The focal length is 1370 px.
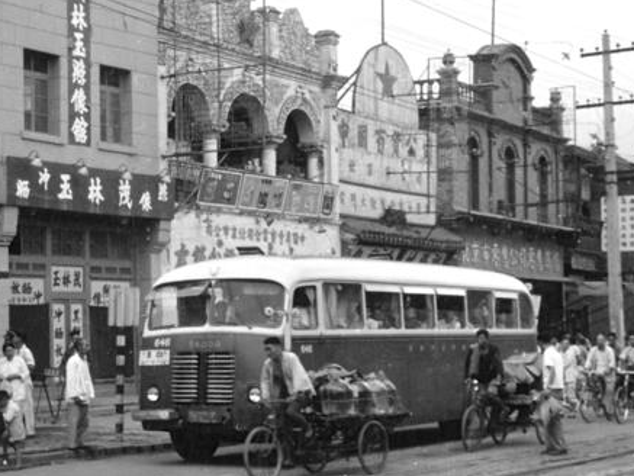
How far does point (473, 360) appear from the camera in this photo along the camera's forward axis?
69.3 ft

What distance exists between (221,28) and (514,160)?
60.1ft

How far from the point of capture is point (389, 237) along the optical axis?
3852cm

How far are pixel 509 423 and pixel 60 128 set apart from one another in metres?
11.8

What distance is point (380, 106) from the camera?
3973 cm

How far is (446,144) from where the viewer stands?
43.4 meters

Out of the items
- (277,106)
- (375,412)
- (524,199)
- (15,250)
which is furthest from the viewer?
(524,199)

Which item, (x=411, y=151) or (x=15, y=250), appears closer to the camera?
(x=15, y=250)

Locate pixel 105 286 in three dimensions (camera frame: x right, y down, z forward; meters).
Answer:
(-4.67, 1.07, 30.31)

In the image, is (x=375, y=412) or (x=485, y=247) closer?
(x=375, y=412)

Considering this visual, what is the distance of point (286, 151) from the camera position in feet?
120

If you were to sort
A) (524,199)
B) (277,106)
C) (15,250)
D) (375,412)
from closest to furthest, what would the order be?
(375,412)
(15,250)
(277,106)
(524,199)

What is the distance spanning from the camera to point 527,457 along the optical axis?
19323 millimetres

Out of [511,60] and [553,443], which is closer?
[553,443]

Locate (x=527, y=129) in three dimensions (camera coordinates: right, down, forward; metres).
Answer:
(7.46, -3.83, 48.50)

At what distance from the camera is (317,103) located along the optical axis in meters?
36.2

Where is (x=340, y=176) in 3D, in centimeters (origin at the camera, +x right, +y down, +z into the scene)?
(64, -170, 3769)

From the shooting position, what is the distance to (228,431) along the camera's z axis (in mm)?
18769

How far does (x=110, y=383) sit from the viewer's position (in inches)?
1207

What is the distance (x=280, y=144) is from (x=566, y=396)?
440 inches

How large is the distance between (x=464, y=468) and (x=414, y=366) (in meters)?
4.19

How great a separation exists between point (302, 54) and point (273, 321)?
17203 mm

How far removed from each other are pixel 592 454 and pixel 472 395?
238cm
